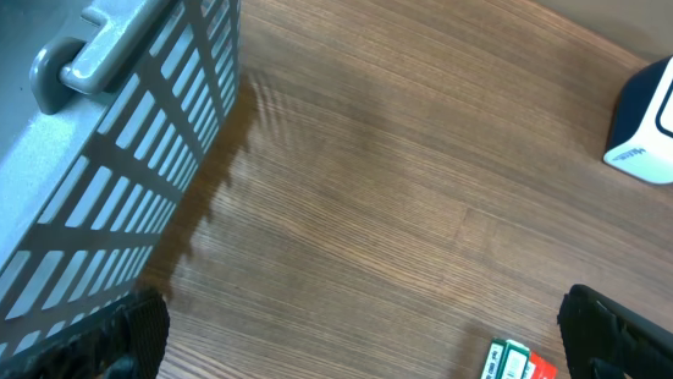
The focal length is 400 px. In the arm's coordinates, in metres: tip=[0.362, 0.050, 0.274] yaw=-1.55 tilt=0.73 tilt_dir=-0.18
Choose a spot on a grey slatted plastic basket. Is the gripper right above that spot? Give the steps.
Grey slatted plastic basket: at (109, 25)
Going straight down, the gripper lands at: (306, 278)
Error right in the picture ~ -0.075 m
Error up in the picture ~ 0.080 m
Picture right, in the arm's axes = (cos(yaw), sin(yaw)) = (cos(-1.55), sin(-1.55)) = (0.021, -1.000)
Picture up, in the arm's axes = (-sin(yaw), cos(yaw)) = (1.000, 0.021)
Move = error right * picture right + error up * picture up = -0.075 * (0.021, -1.000) + 0.080 * (1.000, 0.021) = (0.078, 0.077) m
Goal = tip + move = (0.362, 0.050) + (0.078, 0.077) = (0.440, 0.127) m
Length of the move = sqrt(0.078**2 + 0.077**2) = 0.110 m
Lined up (within 0.02 m)? 0.110 >= 0.02, so no
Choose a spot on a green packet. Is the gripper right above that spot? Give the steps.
Green packet: at (509, 353)
Going straight down, the gripper lands at: (306, 278)
Error right in the picture ~ 0.190 m
Error up in the picture ~ -0.066 m
Picture right, in the arm's axes = (cos(yaw), sin(yaw)) = (cos(-1.55), sin(-1.55)) = (0.021, -1.000)
Picture up, in the arm's axes = (-sin(yaw), cos(yaw)) = (1.000, 0.021)
Move = error right * picture right + error up * picture up = 0.190 * (0.021, -1.000) + (-0.066) * (1.000, 0.021) = (-0.062, -0.191) m
Goal = tip + move = (0.362, 0.050) + (-0.062, -0.191) = (0.300, -0.141) m
Length of the move = sqrt((-0.062)**2 + (-0.191)**2) = 0.201 m
Lined up (within 0.02 m)? 0.201 >= 0.02, so no
